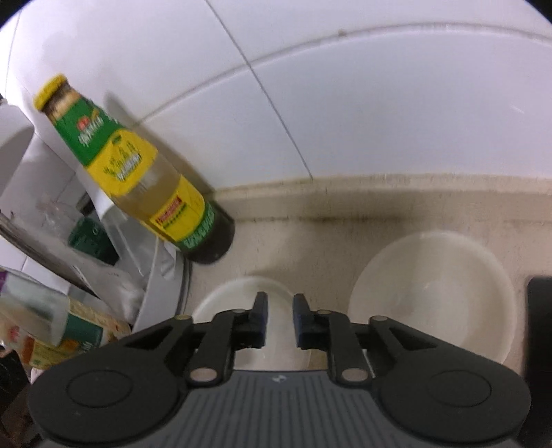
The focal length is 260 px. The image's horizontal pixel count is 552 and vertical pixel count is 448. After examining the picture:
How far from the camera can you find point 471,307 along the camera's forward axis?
6.00 inches

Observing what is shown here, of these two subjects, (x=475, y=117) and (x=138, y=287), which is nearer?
(x=475, y=117)

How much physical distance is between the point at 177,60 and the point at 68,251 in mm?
199

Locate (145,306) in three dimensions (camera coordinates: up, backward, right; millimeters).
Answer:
(-69, -230, -135)

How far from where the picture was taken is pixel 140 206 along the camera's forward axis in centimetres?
21.6

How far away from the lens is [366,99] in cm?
15.0

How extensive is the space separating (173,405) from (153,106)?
0.25m

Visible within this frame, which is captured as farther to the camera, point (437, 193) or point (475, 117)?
point (437, 193)

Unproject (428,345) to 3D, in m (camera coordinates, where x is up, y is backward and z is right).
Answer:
(-0.034, -0.066, 0.047)

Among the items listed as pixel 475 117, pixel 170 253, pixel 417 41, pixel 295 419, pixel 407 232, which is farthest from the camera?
pixel 170 253

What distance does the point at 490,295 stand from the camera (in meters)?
0.13

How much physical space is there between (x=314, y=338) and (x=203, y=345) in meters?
0.04

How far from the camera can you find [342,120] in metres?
0.17

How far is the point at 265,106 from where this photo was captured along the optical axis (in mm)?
182

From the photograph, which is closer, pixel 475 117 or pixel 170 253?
pixel 475 117

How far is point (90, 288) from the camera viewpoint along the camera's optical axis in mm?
234

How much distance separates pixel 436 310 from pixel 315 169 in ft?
0.53

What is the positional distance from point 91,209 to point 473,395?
43.3 cm

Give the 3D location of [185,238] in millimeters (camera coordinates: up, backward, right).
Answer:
(0, -258, -98)

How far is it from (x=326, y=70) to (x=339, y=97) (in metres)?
0.02

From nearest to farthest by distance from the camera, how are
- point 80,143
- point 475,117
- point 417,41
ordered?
point 417,41 → point 475,117 → point 80,143

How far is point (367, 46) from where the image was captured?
11.5 cm

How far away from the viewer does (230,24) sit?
12.3 centimetres
